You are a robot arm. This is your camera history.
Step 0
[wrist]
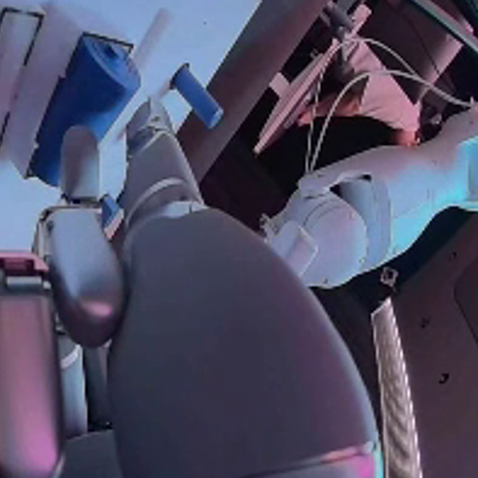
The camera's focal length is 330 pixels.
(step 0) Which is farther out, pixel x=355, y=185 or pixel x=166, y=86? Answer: Pixel x=355, y=185
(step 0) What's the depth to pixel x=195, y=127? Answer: Roughly 41.1 centimeters
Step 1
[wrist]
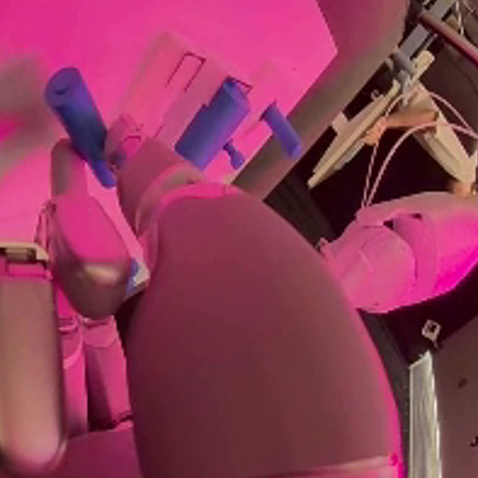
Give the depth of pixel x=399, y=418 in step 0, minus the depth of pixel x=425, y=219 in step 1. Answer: 164.9 centimeters
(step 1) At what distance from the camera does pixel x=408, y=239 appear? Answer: Roughly 41.4 centimeters
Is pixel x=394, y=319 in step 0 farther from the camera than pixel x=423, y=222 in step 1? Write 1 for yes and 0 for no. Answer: 1
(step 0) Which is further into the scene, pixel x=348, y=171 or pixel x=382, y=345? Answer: Pixel x=382, y=345
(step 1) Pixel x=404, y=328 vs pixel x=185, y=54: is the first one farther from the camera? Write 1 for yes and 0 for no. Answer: 1
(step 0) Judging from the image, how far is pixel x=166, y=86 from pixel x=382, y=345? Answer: Roughly 284.0 centimeters
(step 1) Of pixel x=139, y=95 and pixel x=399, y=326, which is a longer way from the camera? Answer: Pixel x=399, y=326
